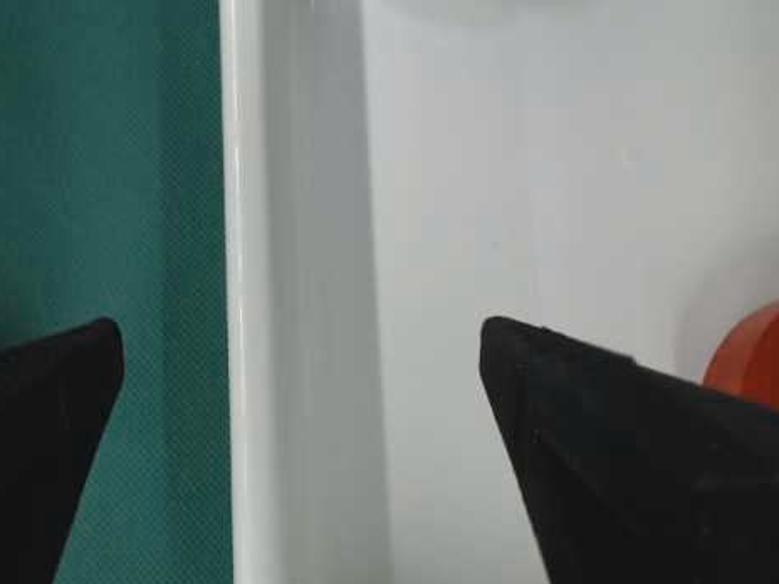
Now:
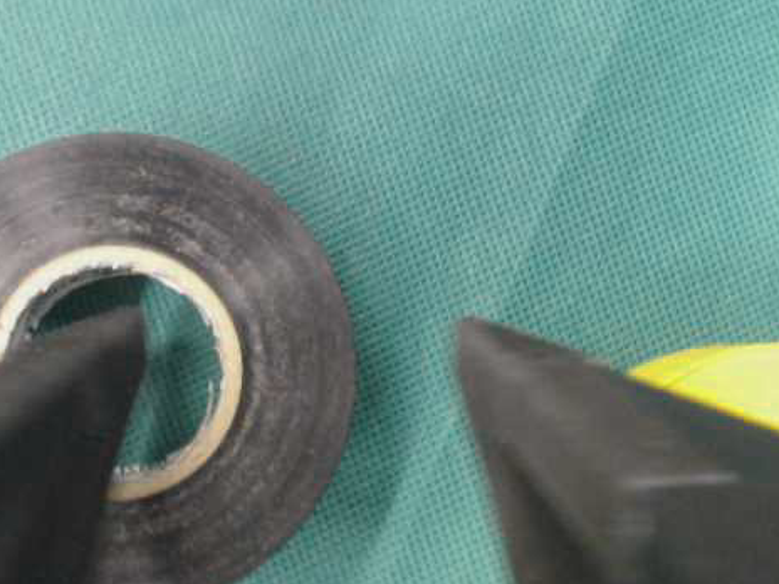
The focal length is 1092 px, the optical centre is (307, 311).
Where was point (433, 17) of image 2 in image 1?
out of view
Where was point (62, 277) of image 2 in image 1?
out of view
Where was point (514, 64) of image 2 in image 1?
out of view
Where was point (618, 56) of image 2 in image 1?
out of view
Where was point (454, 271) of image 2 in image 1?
out of view
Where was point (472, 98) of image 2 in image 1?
out of view
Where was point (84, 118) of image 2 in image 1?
out of view
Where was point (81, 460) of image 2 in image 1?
on the gripper
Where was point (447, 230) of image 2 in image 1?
out of view
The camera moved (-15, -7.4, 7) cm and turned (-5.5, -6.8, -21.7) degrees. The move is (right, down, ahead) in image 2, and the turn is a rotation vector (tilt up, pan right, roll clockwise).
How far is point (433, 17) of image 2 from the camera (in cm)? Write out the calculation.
Match in image 1: out of view, so can't triangulate
Depth by eye ~ 18.4 cm
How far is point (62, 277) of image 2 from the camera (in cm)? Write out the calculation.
Match in image 1: out of view, so can't triangulate
Depth by eye ~ 15.8 cm
